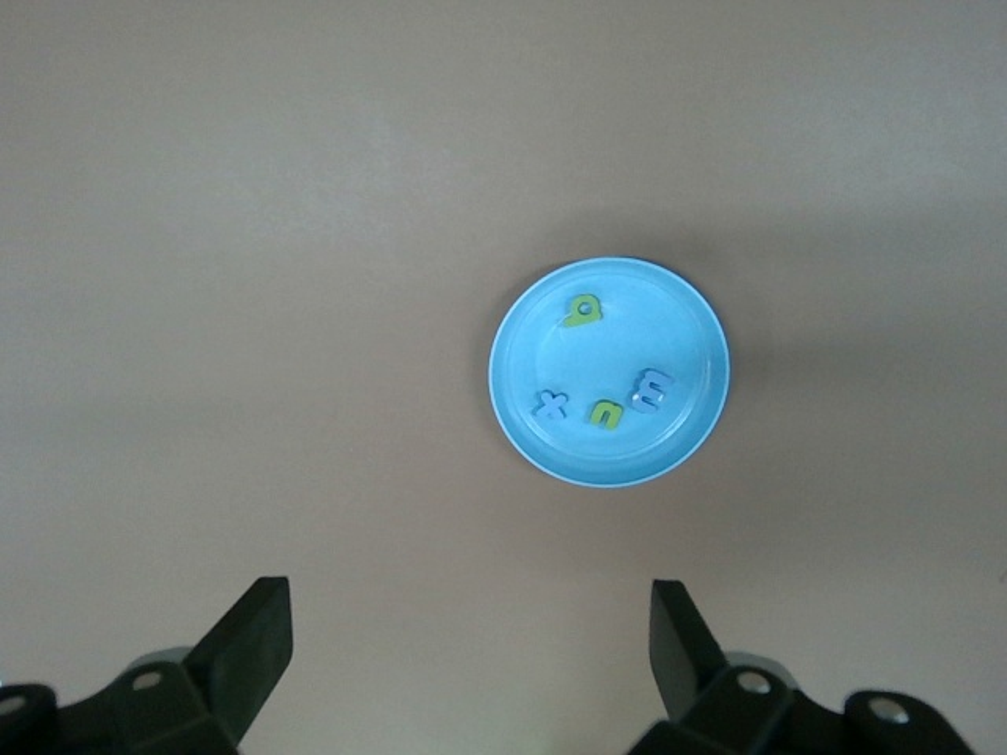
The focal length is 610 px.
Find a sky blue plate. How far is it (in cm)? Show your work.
Pixel: (609, 365)
Endpoints: (490, 372), (729, 372)
Span in pixels = 729 - 490 = 239 px
Actual span ≈ 19.9 cm
Depth = focal length × actual span / span in pixels = 610 × 19.9 / 239 = 50.8 cm
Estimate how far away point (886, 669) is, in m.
0.60
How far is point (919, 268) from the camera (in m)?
0.49
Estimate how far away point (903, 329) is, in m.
0.51
